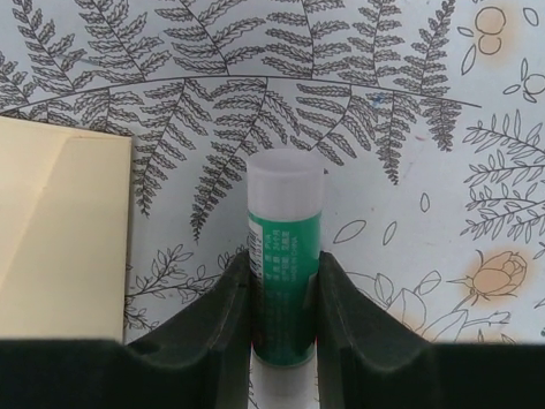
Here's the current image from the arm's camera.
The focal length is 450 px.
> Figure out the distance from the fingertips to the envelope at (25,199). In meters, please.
0.086
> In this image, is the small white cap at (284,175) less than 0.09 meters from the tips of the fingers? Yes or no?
yes
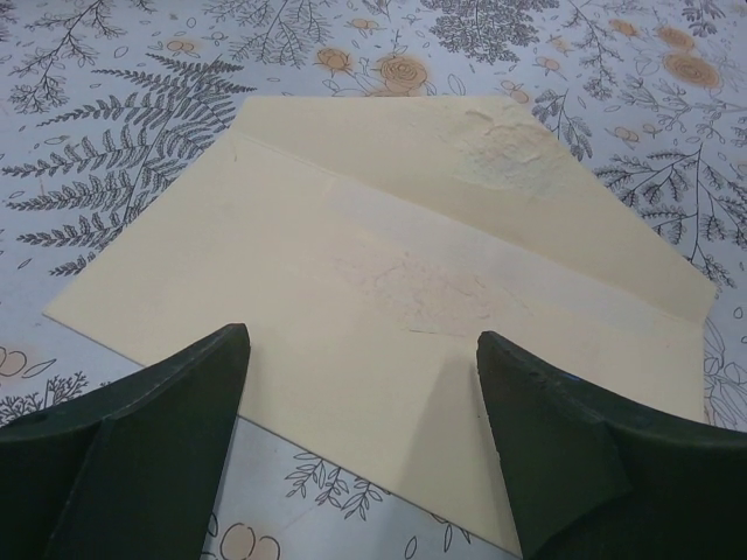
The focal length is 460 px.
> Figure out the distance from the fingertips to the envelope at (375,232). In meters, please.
0.055
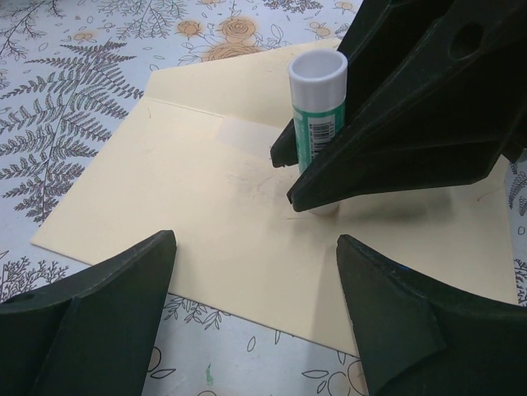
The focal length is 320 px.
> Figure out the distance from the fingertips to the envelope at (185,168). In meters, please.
0.060
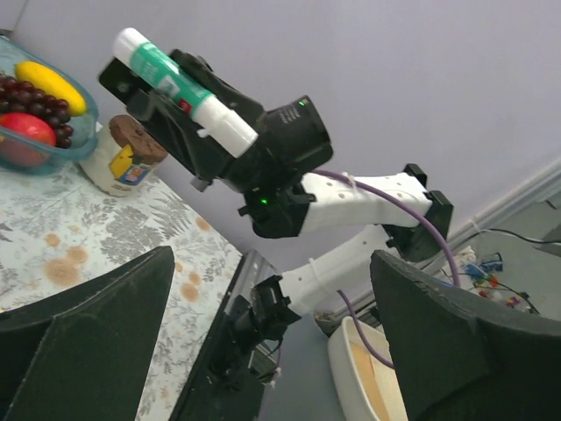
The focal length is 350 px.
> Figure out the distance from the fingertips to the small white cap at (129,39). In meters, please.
0.144
